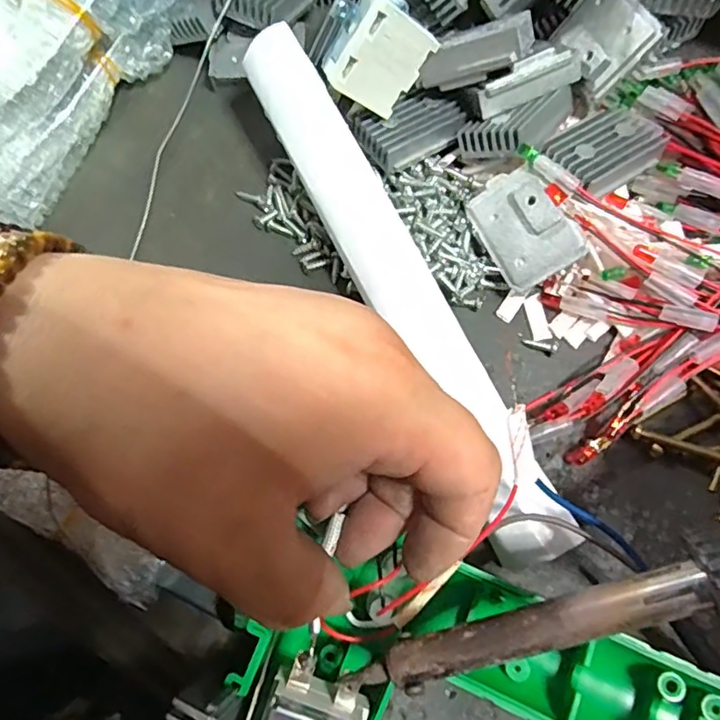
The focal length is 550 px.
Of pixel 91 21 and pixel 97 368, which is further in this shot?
pixel 91 21

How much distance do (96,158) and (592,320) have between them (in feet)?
0.783

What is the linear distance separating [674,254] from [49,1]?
10.81 inches

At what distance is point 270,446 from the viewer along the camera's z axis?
113 mm

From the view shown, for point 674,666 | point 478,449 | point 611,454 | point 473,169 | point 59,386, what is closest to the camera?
point 59,386

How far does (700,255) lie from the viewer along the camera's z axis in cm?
21.2

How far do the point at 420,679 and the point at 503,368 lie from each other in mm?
119

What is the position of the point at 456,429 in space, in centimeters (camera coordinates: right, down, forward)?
(2.3, 1.7, 13.0)

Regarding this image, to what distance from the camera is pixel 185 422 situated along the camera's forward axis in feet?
0.354

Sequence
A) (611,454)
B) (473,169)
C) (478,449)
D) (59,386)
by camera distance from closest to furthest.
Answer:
(59,386) < (478,449) < (611,454) < (473,169)

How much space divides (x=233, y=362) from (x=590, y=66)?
206mm

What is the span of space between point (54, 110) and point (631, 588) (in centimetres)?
28.2

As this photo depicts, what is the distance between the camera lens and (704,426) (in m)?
0.211

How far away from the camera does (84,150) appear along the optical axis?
0.837 ft

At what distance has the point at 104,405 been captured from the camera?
0.346 feet

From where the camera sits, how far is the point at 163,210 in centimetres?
24.9

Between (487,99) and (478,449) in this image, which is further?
(487,99)

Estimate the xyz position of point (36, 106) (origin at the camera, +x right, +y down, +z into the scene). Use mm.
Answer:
(-138, -108, 234)

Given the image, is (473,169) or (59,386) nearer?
(59,386)

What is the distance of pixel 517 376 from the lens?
0.729ft

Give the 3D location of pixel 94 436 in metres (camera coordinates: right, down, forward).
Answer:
(-0.050, 0.015, 0.104)

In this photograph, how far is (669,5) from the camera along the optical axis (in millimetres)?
226

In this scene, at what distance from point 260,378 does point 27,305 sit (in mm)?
47
